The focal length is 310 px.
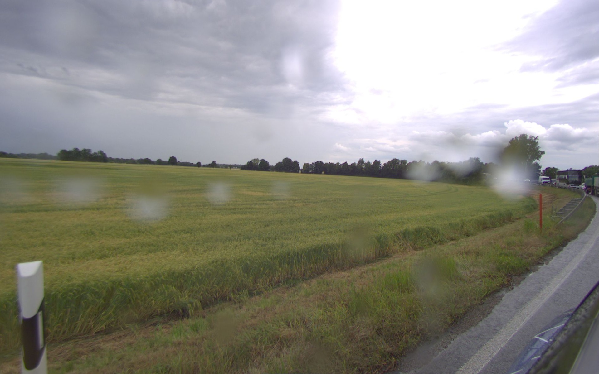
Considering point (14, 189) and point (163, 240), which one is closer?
point (163, 240)

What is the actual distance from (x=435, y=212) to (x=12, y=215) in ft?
71.1

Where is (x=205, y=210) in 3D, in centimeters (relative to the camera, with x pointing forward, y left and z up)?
(1629, 472, -135)

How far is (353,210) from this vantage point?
1887cm

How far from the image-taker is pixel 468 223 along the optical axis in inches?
612

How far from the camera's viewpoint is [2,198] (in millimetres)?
17585

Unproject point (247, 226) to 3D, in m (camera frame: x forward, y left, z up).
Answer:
(11.92, 1.83, -1.60)

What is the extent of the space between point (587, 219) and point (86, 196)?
2720cm

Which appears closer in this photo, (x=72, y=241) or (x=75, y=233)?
(x=72, y=241)

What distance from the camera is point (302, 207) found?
19909 millimetres

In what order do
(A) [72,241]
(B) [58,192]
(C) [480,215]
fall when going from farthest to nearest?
1. (B) [58,192]
2. (C) [480,215]
3. (A) [72,241]

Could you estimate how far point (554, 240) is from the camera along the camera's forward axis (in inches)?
310

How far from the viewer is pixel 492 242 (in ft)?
25.4

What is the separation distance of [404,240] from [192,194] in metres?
20.7

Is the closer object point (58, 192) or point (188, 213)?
point (188, 213)

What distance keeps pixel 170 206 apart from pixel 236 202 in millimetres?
4252

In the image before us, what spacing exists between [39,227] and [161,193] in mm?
16391

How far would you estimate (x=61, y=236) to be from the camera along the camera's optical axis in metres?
9.02

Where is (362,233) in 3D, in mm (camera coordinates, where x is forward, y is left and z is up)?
(10673, -2315, -1651)

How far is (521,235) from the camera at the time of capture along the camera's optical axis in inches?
312

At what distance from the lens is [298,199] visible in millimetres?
24793

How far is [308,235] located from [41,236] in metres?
8.00

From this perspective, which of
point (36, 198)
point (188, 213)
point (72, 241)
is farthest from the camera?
point (36, 198)
